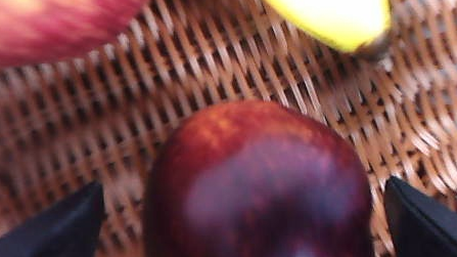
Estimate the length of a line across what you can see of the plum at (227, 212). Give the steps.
Real size ≈ 5.5 cm
Edge pixels: (143, 212), (370, 212)
Size in the image = 370 - 143 = 227 px
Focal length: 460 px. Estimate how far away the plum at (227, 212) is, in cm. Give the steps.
Distance = focal length × real size / size in the image = 460 × 5.5 / 227 = 11.1 cm
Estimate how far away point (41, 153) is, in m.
0.154
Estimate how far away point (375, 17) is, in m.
0.127
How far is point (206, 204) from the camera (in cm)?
10.3
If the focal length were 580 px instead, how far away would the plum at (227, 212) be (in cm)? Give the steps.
Distance = focal length × real size / size in the image = 580 × 5.5 / 227 = 14.1 cm
